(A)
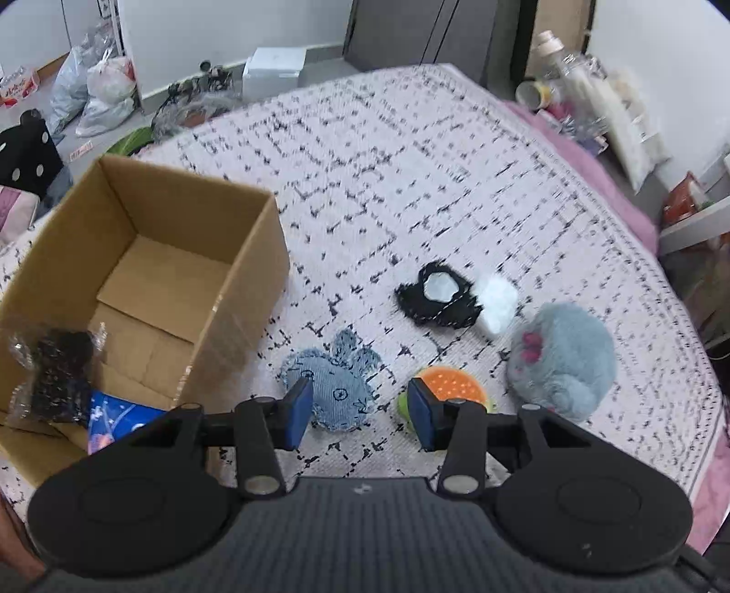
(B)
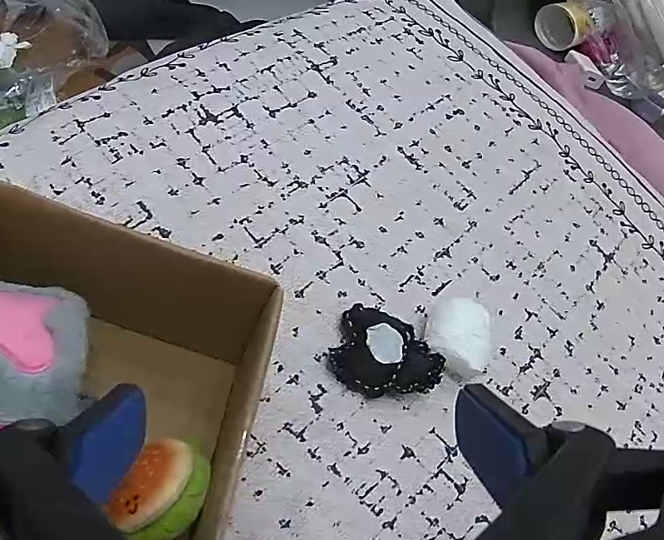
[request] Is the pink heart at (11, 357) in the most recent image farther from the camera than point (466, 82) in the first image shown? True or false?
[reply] false
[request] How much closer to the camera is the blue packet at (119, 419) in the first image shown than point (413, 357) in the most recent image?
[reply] 20.9 cm
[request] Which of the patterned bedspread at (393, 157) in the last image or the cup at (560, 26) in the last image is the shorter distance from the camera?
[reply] the patterned bedspread
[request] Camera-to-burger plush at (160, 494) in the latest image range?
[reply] ~25.8 cm
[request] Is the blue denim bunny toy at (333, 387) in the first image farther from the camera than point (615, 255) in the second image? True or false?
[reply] false
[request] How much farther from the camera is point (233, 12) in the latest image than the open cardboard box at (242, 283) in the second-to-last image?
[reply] 110.4 cm
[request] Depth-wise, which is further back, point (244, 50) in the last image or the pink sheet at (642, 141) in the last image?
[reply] the pink sheet at (642, 141) in the last image
